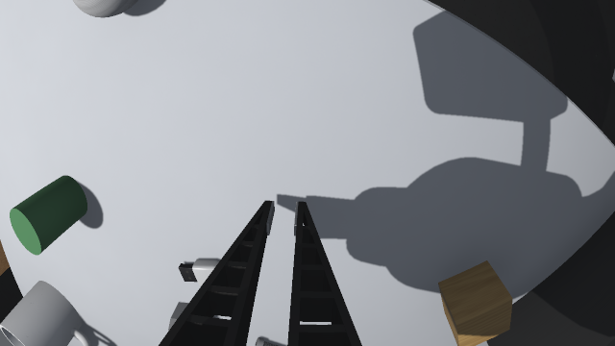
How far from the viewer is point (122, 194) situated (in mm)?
151

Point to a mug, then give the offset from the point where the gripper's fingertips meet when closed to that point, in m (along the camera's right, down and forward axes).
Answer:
[43,319], offset (-0.250, 0.128, 0.030)

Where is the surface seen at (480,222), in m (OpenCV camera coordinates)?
(0.104, 0.030, 0.148)

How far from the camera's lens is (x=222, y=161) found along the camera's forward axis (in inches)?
5.51

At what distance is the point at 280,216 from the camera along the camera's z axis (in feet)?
0.49

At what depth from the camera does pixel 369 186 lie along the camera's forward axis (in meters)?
0.14

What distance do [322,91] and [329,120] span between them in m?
0.01

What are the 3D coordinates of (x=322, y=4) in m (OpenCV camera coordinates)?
(0.007, -0.074, 0.110)

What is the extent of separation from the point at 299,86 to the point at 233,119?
3.5 centimetres

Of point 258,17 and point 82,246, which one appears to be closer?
point 258,17

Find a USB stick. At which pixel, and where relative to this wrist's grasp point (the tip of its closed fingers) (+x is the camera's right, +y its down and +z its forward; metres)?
[197,270], offset (-0.056, 0.043, 0.019)

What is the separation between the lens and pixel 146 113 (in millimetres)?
131

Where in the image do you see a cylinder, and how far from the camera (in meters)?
(48, 213), 0.119 meters

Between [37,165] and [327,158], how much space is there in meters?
0.21

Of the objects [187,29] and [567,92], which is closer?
[187,29]

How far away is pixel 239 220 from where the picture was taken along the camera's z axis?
15.3 cm

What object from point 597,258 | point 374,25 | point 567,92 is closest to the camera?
point 374,25

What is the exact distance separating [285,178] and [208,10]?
0.297 ft

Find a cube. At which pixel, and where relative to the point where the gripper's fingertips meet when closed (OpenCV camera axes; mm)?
(476,305), offset (111, 62, -2)

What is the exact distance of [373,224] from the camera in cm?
15.0

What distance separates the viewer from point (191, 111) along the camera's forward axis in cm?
13.0
